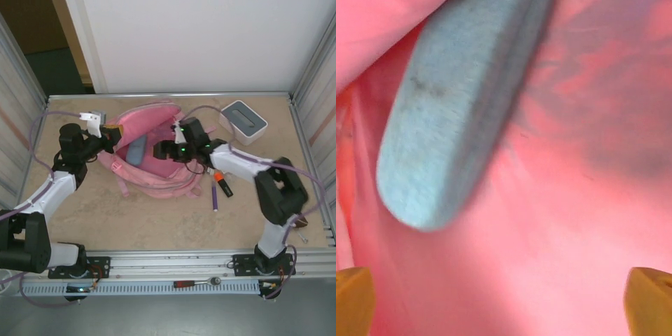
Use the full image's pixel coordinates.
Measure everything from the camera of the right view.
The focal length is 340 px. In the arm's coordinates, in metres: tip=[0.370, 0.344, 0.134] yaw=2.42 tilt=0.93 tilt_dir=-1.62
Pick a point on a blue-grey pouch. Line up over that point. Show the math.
Blue-grey pouch: at (466, 87)
Where the gripper would land: (594, 267)
Gap right in the image ≈ -0.044 m
Gap up in the image ≈ 0.081 m
Image right, in the arm's axes = (cos(yaw), sin(yaw)) = (cos(2.42), sin(2.42)) = (-0.751, 0.661)
Image up, in the arm's axes = (-sin(yaw), cos(yaw)) = (-0.661, -0.751)
Move = gap right · image right + gap up · image up = -0.044 · (-0.751, 0.661) + 0.081 · (-0.661, -0.751) = (-0.020, -0.090) m
Goal = tip + move = (0.370, 0.344) + (-0.020, -0.090) = (0.350, 0.254) m
Length of the move = √((-0.020)² + (-0.090)²) = 0.092 m
Already lined up (within 0.02 m)? 0.092 ≥ 0.02, so no
